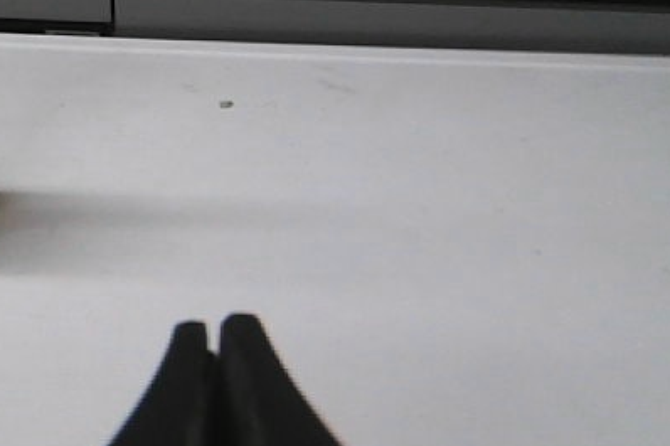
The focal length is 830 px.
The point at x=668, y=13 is 2.9 cm above the work surface.
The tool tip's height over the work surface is 15.3 cm.
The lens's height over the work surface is 24.2 cm.
